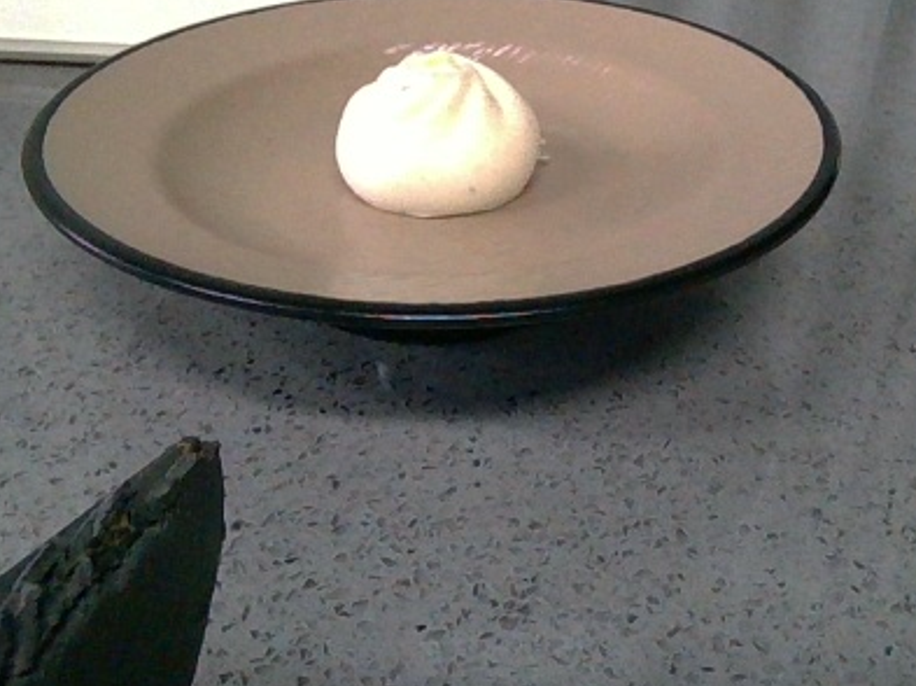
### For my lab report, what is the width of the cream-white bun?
57 mm

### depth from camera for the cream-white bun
247 mm

